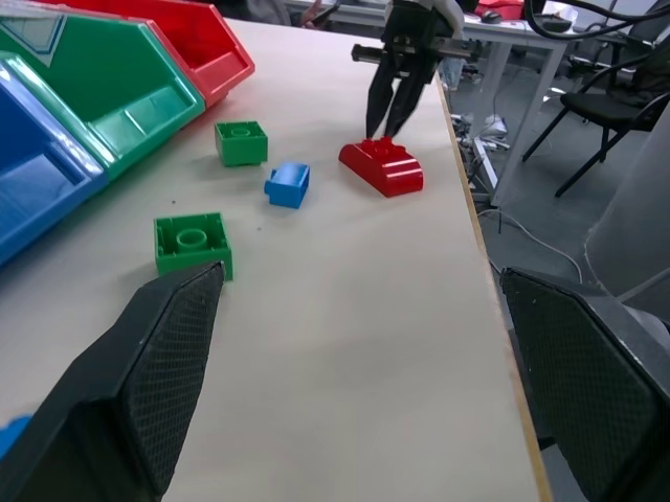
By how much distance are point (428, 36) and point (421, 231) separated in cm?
16.9

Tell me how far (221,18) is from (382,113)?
0.187 metres

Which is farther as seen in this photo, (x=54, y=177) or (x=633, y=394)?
(x=54, y=177)

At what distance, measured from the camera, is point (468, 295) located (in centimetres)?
21.0

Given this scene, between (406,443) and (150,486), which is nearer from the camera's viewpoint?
(150,486)

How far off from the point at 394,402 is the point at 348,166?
0.651 ft

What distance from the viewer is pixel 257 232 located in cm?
23.5

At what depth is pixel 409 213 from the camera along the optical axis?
267 mm

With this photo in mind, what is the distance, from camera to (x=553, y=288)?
8.3cm

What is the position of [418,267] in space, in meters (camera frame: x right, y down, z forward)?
(0.046, 0.008, 0.224)

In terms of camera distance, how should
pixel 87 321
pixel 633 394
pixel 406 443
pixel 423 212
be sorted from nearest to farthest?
pixel 633 394, pixel 406 443, pixel 87 321, pixel 423 212

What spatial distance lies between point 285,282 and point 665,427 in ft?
0.534

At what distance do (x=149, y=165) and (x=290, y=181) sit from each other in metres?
0.105

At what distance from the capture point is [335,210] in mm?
262

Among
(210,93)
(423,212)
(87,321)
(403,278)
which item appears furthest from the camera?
(210,93)

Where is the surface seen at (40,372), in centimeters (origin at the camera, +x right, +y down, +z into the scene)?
(-10.7, 4.4, 14.9)

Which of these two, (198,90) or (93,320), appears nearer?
(93,320)

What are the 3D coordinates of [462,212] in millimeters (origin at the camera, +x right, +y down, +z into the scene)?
(86, -27, 275)

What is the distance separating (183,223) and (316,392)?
0.342 ft

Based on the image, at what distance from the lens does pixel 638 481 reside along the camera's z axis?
60 millimetres

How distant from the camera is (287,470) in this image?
13.0 cm

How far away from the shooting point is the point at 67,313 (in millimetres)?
173

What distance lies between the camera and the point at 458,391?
162 mm
